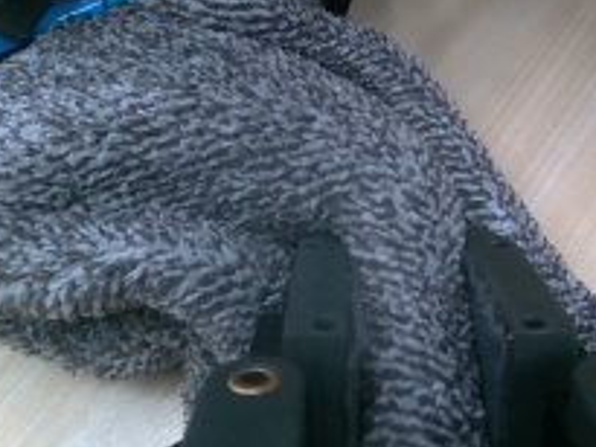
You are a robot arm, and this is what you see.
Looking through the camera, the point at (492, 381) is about 7.7 cm away.
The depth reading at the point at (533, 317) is 7.4 cm.
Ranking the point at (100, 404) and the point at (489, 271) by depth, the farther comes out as the point at (100, 404).
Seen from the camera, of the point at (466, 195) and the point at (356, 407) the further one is the point at (466, 195).
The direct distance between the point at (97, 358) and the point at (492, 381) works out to 5.9 cm.
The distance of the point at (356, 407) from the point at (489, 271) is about 2.6 cm.
